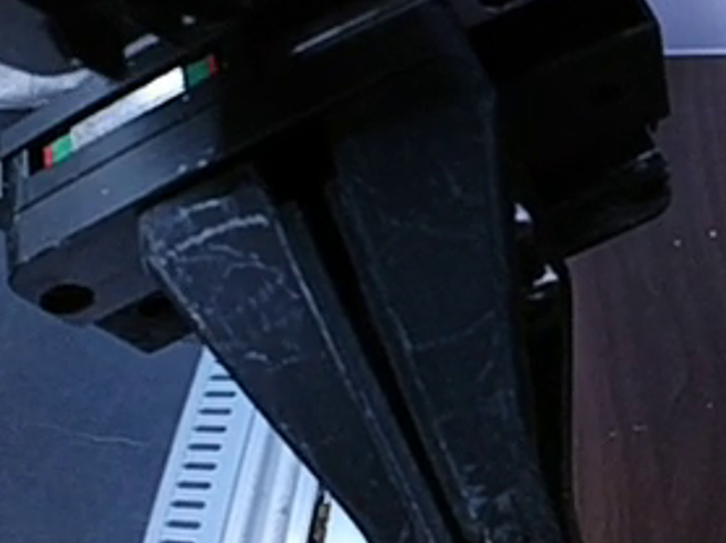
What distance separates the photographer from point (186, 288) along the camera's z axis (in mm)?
108

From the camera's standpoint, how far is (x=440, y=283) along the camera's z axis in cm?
10.0

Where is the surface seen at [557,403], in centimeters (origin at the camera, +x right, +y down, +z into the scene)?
(3.0, 2.1, 13.7)

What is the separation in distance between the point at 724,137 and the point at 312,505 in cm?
34.7

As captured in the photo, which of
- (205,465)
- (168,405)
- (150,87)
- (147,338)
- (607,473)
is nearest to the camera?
(150,87)

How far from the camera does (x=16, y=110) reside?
711 millimetres

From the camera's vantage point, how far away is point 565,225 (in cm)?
14.8

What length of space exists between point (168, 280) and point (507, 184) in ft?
0.142

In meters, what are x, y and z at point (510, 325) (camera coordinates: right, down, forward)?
(0.016, 0.006, 0.098)

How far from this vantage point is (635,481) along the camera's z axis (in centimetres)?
37.4

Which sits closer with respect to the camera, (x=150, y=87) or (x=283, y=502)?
(x=150, y=87)

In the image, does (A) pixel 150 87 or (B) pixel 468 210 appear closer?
(B) pixel 468 210

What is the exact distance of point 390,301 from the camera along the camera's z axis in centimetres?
10.1

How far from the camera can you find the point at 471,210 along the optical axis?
10.0 cm

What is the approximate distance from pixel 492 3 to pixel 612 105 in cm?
2.8

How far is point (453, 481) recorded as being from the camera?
0.099m

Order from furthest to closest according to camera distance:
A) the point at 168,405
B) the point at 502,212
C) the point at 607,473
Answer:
1. the point at 168,405
2. the point at 607,473
3. the point at 502,212

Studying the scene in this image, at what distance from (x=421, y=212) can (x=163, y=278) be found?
0.110ft

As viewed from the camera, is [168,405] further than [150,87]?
Yes

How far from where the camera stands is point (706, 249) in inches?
18.27

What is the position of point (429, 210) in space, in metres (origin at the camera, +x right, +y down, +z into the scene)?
(0.008, -0.007, 0.101)

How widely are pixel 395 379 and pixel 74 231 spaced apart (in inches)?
1.84
